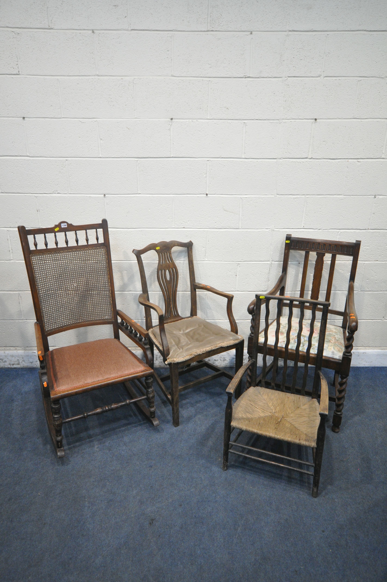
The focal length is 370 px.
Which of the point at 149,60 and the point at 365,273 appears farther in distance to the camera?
the point at 365,273

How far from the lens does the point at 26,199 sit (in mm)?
2516

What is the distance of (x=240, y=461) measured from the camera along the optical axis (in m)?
2.04

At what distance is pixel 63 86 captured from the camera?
2320mm

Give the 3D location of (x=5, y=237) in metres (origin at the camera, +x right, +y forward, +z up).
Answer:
(-1.30, 2.58, 0.37)

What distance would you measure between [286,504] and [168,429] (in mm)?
790

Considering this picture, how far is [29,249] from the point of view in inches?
84.2

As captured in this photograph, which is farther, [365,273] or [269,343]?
[365,273]

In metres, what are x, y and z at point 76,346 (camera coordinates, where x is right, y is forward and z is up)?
(-0.73, 2.35, -0.35)

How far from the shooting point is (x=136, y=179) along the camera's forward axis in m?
2.51

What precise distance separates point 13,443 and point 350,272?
237cm

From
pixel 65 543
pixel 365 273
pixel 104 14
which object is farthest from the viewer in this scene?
pixel 365 273

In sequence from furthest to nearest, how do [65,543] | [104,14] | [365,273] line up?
[365,273]
[104,14]
[65,543]

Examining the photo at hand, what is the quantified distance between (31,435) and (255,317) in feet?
4.91

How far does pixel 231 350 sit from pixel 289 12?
218 cm

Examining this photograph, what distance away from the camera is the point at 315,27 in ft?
7.37

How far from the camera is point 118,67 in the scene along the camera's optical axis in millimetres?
2301

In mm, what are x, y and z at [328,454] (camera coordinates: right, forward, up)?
(749, 2074, -909)

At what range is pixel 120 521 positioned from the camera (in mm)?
1703

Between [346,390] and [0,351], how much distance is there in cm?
259

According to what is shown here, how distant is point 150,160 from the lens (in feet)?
8.13

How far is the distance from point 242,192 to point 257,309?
94 cm

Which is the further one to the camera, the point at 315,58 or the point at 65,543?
the point at 315,58
